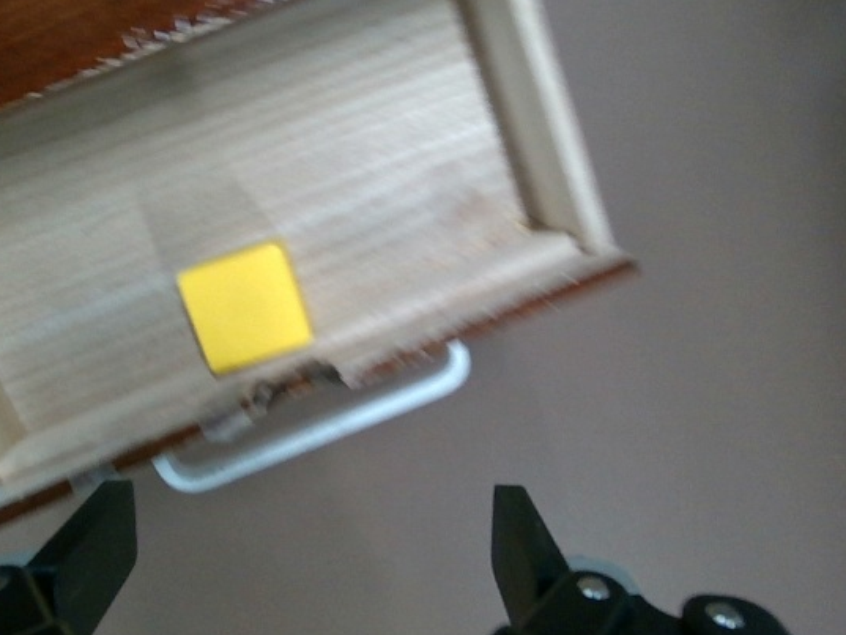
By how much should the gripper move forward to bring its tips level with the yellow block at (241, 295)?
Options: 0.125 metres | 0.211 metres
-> 0.125 metres
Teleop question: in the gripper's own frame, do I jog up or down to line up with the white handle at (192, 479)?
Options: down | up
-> down
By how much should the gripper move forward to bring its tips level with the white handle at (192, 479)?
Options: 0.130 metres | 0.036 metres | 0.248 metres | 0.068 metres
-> 0.130 metres
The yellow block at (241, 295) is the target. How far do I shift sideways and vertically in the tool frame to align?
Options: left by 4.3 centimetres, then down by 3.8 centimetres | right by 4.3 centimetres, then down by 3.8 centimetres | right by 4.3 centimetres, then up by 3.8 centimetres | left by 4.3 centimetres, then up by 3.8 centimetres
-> left by 4.3 centimetres, then up by 3.8 centimetres
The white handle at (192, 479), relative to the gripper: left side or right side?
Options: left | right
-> left
